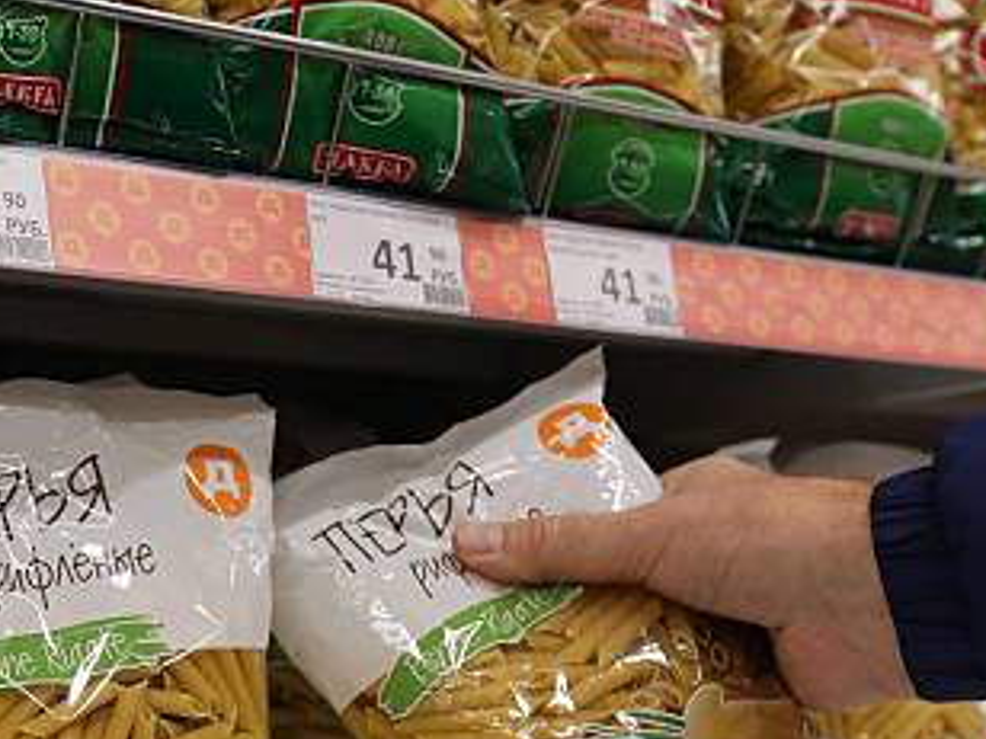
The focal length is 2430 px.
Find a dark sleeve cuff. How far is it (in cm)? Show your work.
Position in the image: (923, 590)
Edges: (894, 478), (955, 699)
Apparent size = √((955 - 894)² + (699 - 478)²) = 229 px
True size ≈ 8.7 cm
Distance from the camera = focal length · true size / apparent size = 2430 · 8.7 / 229 = 92.3 cm
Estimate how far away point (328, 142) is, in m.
0.912
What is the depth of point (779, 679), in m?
0.975
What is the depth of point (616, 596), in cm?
94.1
